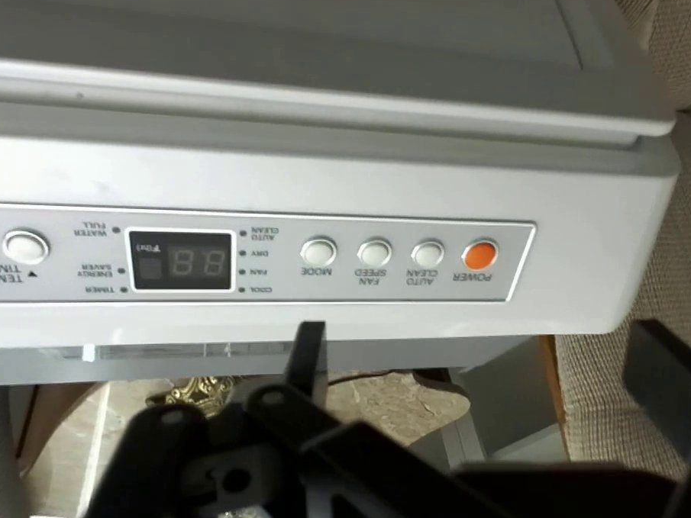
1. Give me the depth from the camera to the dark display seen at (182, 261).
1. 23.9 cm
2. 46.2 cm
1
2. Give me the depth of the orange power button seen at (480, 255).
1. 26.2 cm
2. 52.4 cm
1
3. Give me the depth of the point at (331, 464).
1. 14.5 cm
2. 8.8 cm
2
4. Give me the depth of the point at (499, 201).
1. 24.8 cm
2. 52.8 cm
1
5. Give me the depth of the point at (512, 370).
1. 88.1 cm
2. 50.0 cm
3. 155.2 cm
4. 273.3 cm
3
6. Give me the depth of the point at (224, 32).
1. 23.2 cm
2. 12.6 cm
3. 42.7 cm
1
